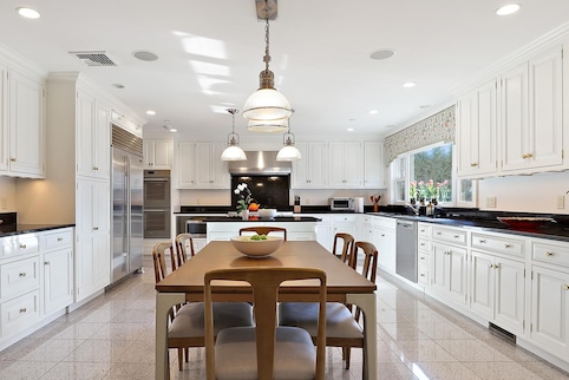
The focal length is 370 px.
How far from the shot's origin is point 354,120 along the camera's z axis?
20.5ft

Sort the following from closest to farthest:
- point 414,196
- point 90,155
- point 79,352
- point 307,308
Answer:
point 307,308, point 79,352, point 90,155, point 414,196

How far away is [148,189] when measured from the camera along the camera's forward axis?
705 cm

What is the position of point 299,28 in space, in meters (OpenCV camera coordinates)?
(0.10, -1.23, 2.83)

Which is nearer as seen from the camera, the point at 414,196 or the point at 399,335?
the point at 399,335

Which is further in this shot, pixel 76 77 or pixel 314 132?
pixel 314 132

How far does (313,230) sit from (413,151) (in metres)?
2.81

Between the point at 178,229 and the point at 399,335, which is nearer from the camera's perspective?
the point at 399,335

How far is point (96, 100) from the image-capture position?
421 cm

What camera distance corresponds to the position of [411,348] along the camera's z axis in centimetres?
292

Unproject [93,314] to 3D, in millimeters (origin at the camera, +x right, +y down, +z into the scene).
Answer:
(-1933, 1260, 3595)

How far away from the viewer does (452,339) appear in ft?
10.4

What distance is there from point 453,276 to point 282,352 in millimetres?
2866

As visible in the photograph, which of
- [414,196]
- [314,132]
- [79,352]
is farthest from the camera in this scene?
[314,132]

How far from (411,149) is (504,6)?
383cm

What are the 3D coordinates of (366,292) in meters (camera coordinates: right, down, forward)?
(0.36, 0.45, 1.66)

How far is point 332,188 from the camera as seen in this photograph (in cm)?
762

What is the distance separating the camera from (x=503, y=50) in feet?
11.1

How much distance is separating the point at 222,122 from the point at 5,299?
4136mm

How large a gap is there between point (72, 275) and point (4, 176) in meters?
1.20

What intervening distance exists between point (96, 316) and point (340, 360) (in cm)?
243

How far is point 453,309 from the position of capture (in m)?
3.96

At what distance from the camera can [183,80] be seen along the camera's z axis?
13.0ft
